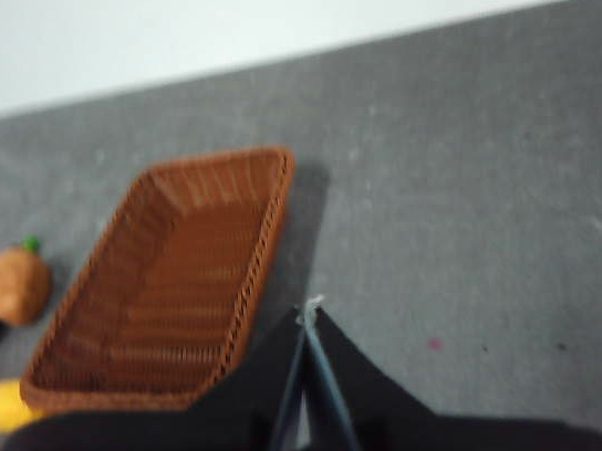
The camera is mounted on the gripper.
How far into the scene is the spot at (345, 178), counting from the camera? 55 centimeters
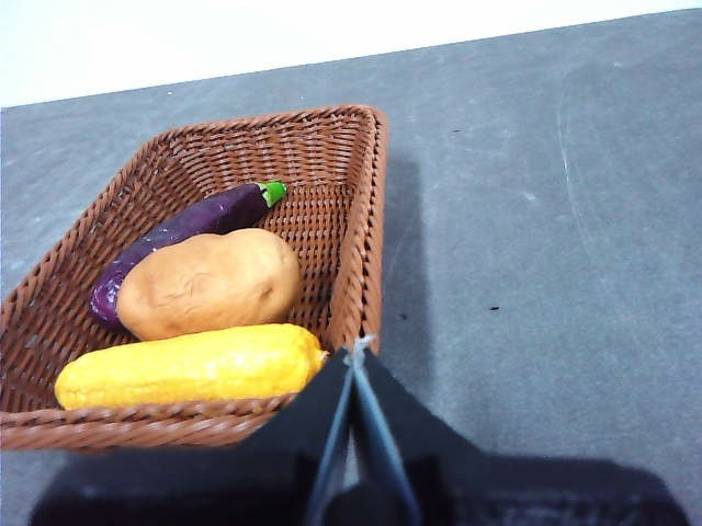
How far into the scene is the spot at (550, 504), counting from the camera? 5 centimeters
